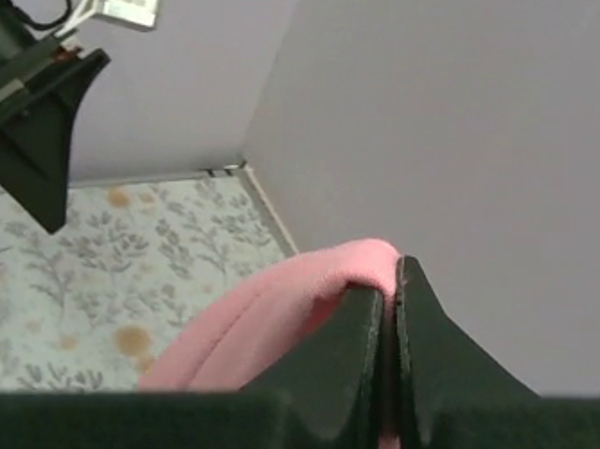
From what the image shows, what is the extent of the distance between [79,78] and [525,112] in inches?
16.54

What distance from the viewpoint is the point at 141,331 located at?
2.748ft

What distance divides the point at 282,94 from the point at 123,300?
36.6 centimetres

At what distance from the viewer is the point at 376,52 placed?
2.776ft

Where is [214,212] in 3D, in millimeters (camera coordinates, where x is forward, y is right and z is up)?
(1017, -117, 18)

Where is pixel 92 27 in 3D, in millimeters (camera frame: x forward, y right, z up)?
(844, -239, 229)

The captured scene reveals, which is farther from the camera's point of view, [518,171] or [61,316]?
[61,316]

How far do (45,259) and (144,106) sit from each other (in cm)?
23.9

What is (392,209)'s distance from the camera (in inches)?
33.70

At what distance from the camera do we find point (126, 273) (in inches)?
35.01

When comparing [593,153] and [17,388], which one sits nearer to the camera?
[593,153]

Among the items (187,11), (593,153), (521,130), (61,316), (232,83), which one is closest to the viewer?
(593,153)

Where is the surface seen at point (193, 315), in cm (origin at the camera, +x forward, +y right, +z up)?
(87.8, -12.5, -10.7)

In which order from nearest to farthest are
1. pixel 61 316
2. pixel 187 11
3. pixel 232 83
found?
pixel 61 316, pixel 187 11, pixel 232 83

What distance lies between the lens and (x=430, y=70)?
0.78m

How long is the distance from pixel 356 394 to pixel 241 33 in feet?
3.02

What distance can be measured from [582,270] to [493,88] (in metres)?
0.21

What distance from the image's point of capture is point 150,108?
978 mm

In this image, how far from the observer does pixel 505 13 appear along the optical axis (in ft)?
2.24

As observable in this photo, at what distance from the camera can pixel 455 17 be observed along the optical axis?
2.419 feet

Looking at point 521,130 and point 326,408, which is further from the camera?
point 521,130

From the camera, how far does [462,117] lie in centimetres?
74.5

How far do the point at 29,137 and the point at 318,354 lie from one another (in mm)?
415
